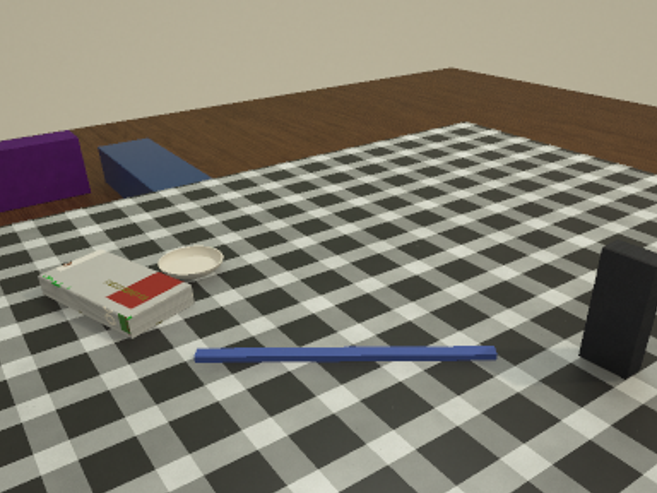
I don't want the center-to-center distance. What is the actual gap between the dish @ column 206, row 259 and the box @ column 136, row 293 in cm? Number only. 1.2
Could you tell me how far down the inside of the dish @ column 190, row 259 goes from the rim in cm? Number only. 0.7
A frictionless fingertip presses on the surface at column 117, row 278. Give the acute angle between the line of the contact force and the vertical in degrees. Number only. 0
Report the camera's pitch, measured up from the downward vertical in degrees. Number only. 65
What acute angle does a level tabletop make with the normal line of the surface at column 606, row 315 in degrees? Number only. 0
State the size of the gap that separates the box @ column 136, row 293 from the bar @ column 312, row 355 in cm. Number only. 5.0
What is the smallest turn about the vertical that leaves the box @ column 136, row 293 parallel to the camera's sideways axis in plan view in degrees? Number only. 37
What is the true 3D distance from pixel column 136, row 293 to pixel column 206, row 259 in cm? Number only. 9.1
